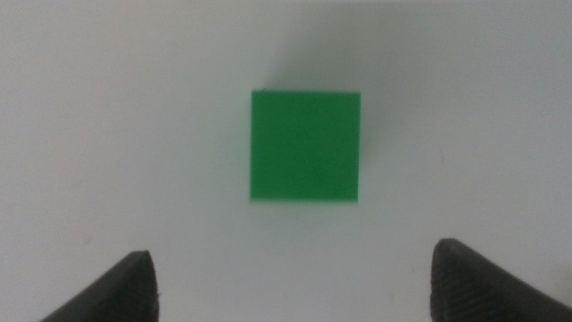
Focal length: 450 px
For this image, is point (189, 90) less than 10 centimetres away from the camera? No
Depth of point (342, 212) from the viewer in cm? A rough figure will do. Number only. 25
is the camera less than 60 centimetres away from point (227, 265) Yes
How far is point (387, 148) from me, looking through this camera in cm? A rough figure will do. Number only. 25
